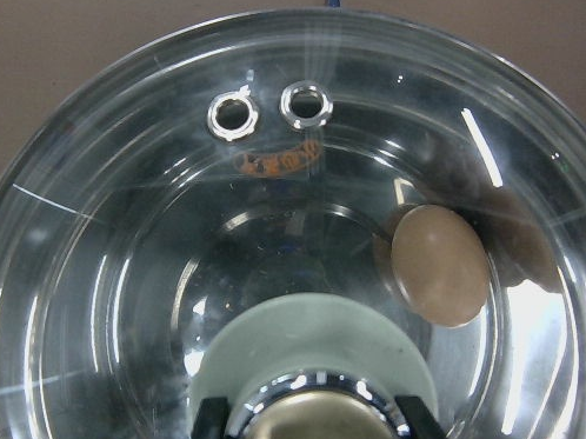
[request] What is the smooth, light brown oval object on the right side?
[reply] A brown egg
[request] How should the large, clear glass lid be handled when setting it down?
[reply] Hold it by its knob and lower it gently so the glass doesn't chip or crack.
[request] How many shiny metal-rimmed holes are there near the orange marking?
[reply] There are two shiny metal-rimmed holes.
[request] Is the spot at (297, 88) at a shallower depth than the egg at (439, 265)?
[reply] Yes
